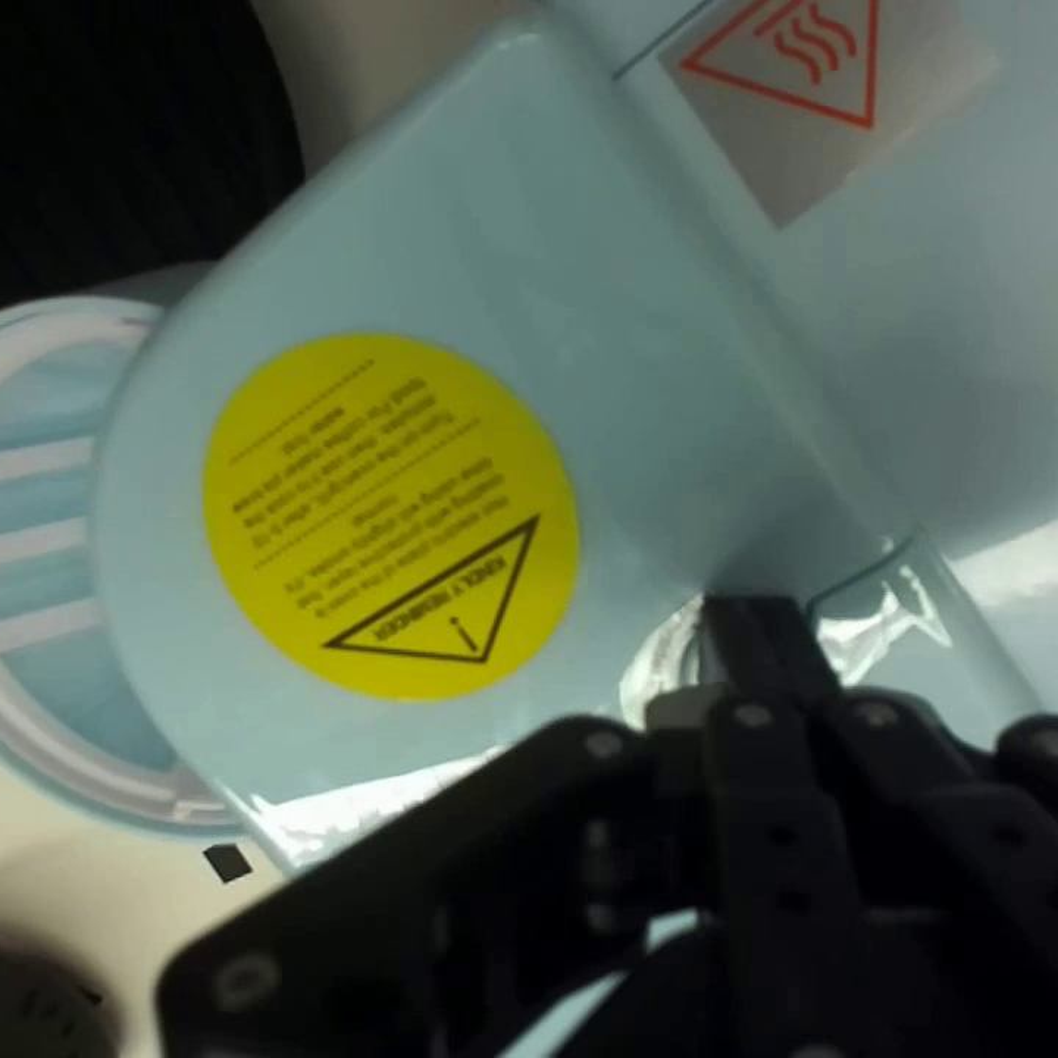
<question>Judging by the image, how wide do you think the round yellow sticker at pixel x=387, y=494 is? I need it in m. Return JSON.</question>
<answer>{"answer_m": 0.064}</answer>
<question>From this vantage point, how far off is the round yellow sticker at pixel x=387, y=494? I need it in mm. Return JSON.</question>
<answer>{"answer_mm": 176}</answer>
